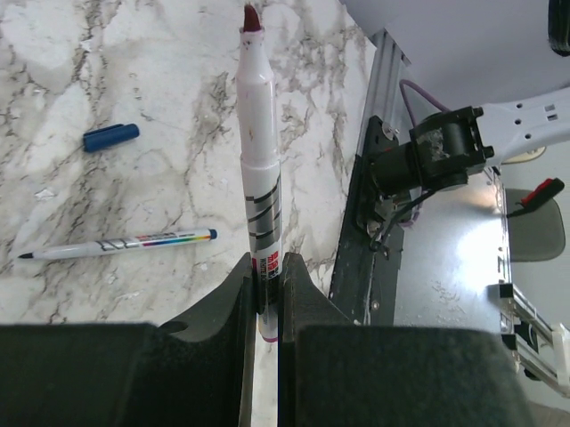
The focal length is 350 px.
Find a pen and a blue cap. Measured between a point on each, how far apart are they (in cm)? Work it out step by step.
Pen: pixel (98, 248), depth ~ 23.0 cm
Blue cap: pixel (98, 140), depth ~ 24.5 cm
Difference in the image plane ~ 7.6 cm
Depth difference = 24.5 - 23.0 = 1.5 cm
Distance = sqrt(difference in the image plane**2 + depth difference**2) = sqrt(7.6**2 + 1.5**2) = 7.7 cm
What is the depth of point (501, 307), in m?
0.742
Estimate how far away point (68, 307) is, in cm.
21.9
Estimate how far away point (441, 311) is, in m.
0.550
